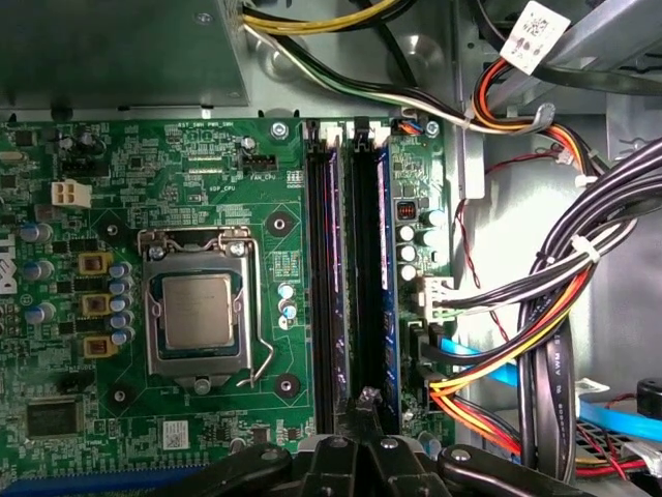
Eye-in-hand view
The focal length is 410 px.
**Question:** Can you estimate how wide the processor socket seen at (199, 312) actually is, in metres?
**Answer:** roughly 0.030 metres

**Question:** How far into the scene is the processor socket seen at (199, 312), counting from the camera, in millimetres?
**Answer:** The depth is 182 millimetres.

